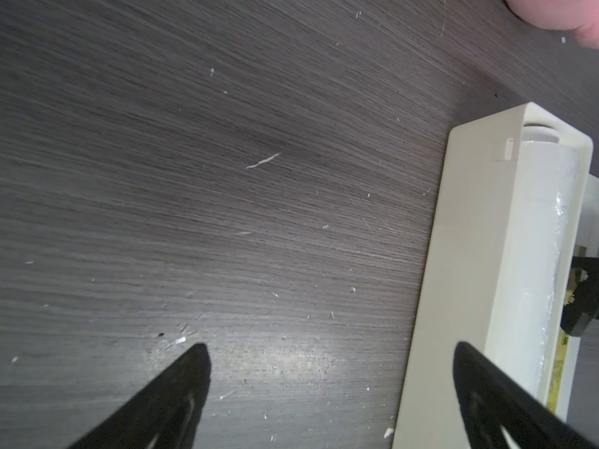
- range to the spot at pixel (386, 380) (millimeters): 213
- distance camera to the spot at pixel (154, 298) (millimeters): 157
- Euclidean distance the spot at pixel (295, 175) to the spot at pixel (154, 298) (millimeters): 110
- dist the spot at pixel (274, 236) to the spot at pixel (596, 268) (millimeters): 290
- farthest of the spot at pixel (295, 175) and the spot at pixel (596, 268): spot at pixel (596, 268)
- the spot at pixel (274, 236) observed depth (millimeters): 174
